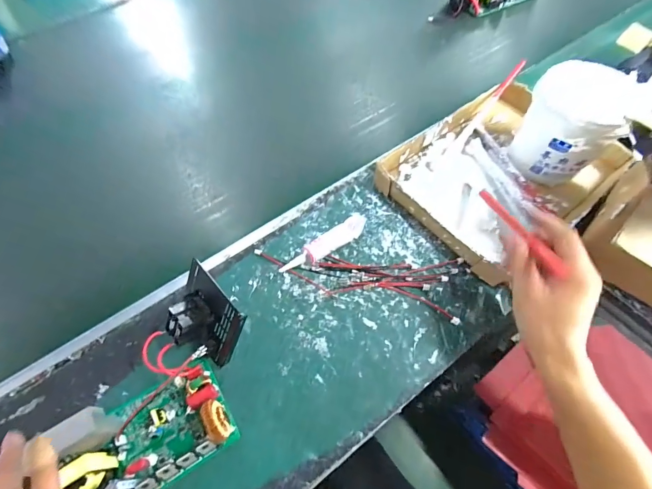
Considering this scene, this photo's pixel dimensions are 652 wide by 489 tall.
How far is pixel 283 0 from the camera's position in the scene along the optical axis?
0.987 metres

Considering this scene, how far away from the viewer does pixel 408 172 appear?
523mm

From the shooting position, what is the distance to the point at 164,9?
960 millimetres

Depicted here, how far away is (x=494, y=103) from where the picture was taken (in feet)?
1.909

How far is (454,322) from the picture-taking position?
40.7 centimetres

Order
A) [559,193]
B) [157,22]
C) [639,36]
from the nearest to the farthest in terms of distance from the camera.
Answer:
1. [559,193]
2. [639,36]
3. [157,22]

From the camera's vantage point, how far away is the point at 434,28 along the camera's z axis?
0.792 meters

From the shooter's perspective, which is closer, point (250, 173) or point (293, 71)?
point (293, 71)

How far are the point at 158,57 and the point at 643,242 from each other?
1.242 meters

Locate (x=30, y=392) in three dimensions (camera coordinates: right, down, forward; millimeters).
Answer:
(-336, 168, 390)

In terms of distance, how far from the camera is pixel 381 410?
14.36 inches

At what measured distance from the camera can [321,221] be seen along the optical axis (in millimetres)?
488

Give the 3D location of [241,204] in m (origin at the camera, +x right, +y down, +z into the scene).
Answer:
(-0.337, -0.158, 1.366)

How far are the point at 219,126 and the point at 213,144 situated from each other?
0.076 meters

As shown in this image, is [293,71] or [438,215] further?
[293,71]

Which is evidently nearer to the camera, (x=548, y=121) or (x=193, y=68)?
(x=548, y=121)

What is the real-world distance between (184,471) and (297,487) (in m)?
0.112

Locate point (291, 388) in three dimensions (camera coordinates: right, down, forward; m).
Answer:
(-0.038, 0.159, 0.378)

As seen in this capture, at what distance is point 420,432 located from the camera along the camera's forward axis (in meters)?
1.007

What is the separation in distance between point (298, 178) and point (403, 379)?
1116 millimetres

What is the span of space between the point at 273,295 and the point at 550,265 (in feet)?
0.980

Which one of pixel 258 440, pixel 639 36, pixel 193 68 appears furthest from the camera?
pixel 193 68

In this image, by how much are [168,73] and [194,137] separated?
0.678 ft
